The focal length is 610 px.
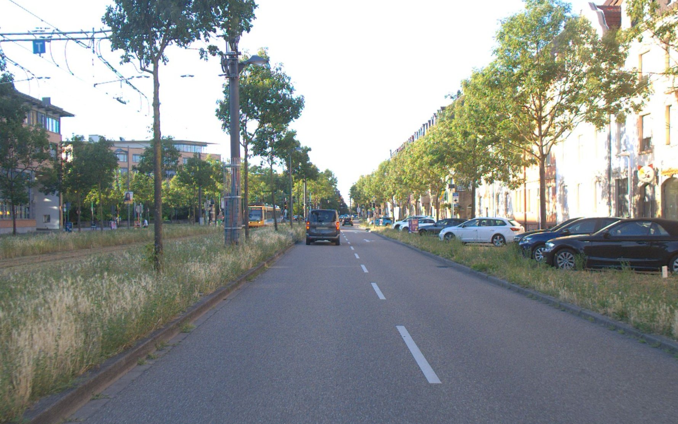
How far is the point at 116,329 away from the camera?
6.18 meters

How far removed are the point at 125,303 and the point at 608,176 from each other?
120 ft

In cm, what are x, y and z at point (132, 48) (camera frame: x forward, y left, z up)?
(1179, 397, 299)

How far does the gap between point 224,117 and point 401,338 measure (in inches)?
706

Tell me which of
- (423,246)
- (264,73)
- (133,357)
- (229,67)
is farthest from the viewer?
(423,246)

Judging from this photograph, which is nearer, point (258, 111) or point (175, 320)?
point (175, 320)

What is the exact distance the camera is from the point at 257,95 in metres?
23.9

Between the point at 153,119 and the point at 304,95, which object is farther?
the point at 304,95

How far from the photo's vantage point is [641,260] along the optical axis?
15.0 m

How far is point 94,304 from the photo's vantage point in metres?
7.00

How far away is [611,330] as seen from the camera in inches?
337

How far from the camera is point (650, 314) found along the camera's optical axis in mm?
8174

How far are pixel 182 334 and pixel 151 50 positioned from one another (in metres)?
6.13

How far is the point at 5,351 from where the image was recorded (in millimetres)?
4709

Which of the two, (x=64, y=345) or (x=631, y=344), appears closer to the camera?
(x=64, y=345)

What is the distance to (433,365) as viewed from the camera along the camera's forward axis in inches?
251

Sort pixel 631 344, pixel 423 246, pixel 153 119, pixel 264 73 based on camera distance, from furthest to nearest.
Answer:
pixel 423 246 > pixel 264 73 > pixel 153 119 > pixel 631 344

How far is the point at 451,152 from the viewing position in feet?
119

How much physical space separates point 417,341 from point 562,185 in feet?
137

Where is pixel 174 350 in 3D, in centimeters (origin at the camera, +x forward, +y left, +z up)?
(700, 188, -151)

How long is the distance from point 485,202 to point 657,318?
61369 millimetres

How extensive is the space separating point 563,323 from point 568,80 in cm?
1635

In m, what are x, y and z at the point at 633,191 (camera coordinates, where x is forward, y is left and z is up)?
(35.22, -16.84, 1.12)
